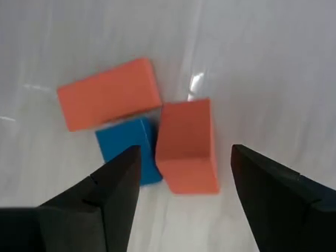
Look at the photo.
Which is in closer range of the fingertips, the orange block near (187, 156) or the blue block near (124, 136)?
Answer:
orange block
